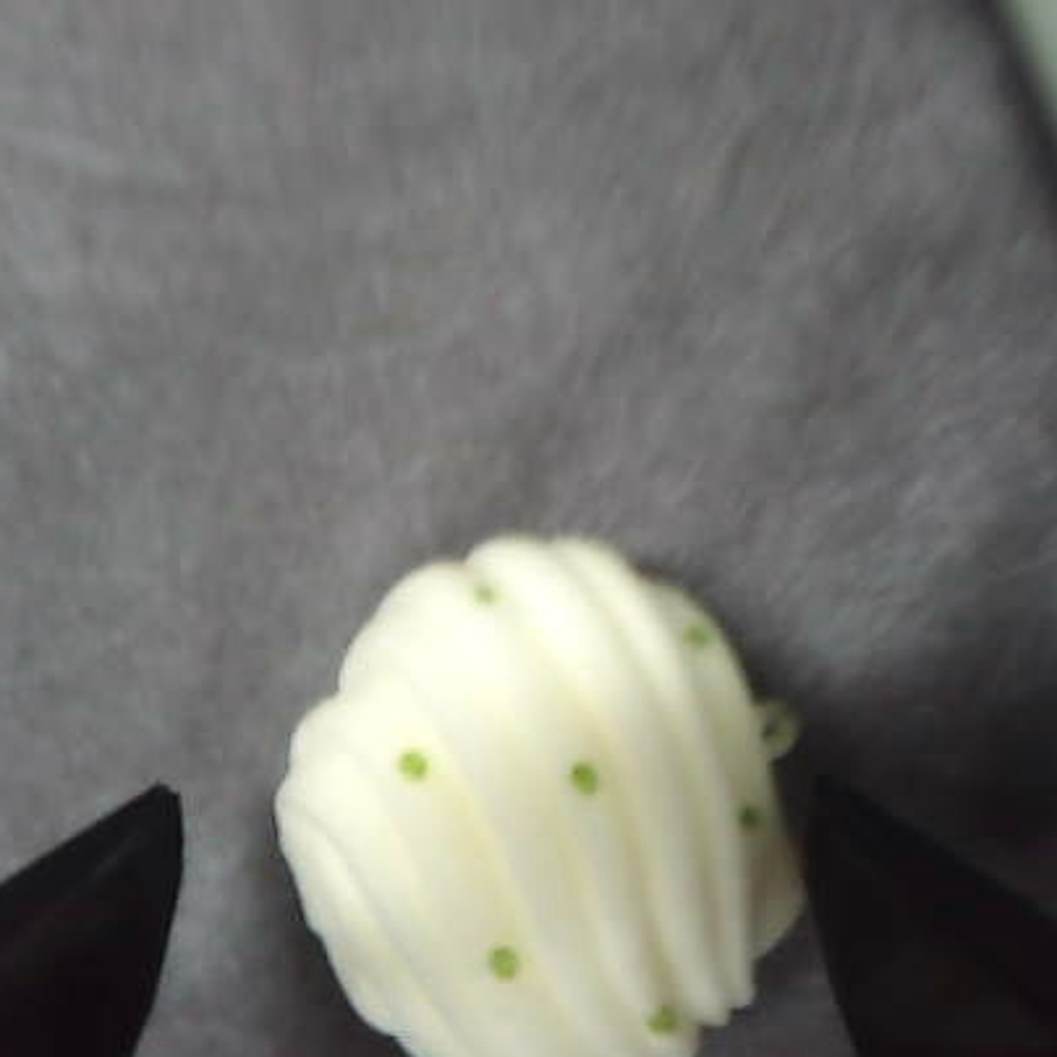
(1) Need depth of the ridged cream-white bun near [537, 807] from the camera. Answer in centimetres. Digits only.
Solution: 11.0
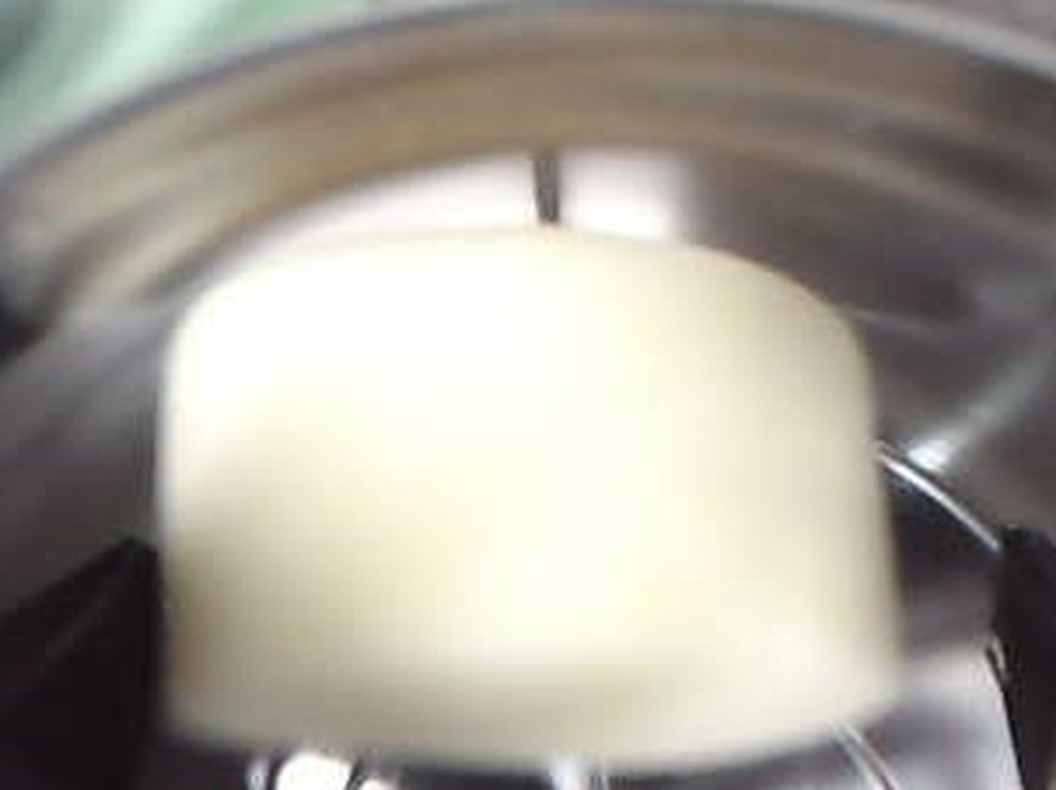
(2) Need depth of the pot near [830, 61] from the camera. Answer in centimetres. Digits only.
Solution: 10.8
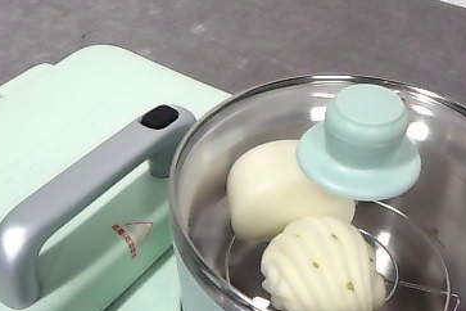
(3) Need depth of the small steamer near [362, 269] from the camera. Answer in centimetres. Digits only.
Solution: 24.8
